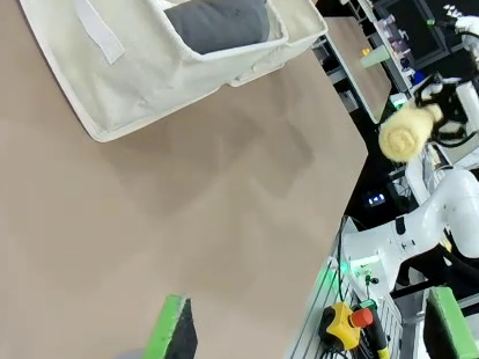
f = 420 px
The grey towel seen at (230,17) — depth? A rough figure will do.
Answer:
~40 cm.
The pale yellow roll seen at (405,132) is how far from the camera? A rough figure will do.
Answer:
~69 cm.
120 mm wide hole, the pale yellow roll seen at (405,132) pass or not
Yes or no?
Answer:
Yes.
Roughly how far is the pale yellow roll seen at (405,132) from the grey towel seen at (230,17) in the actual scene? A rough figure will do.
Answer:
~39 cm.
